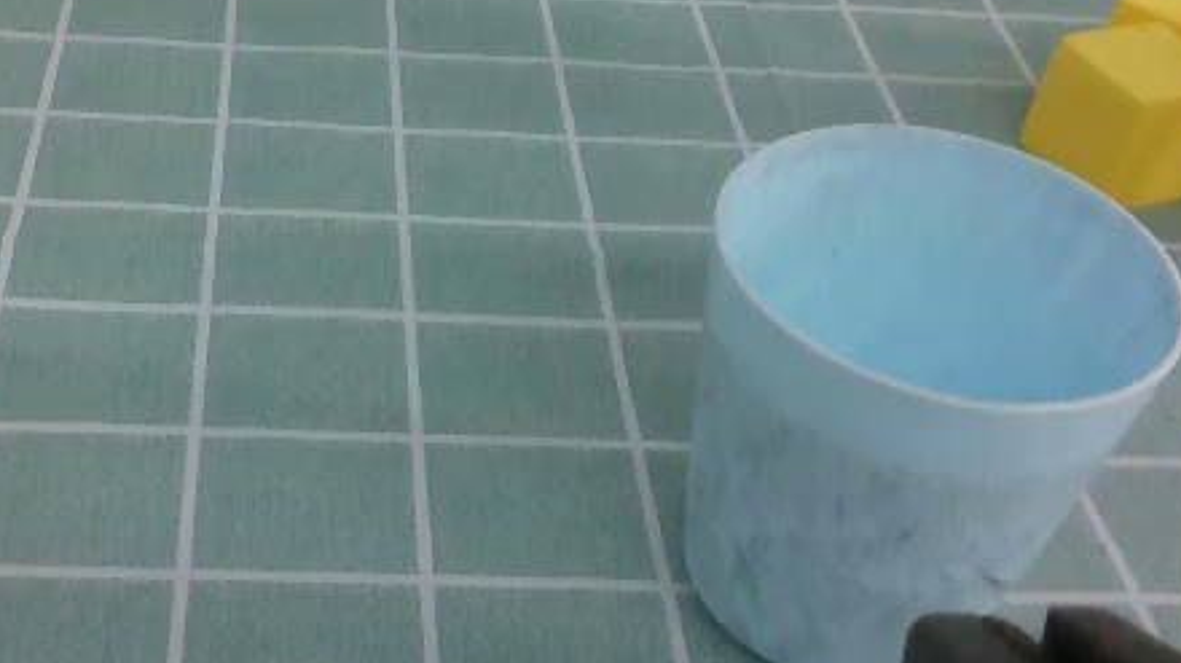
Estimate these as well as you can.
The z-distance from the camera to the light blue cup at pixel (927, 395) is 25.2 cm.
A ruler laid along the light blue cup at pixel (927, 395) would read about 10.4 cm.
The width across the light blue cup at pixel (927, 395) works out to 7.3 cm.
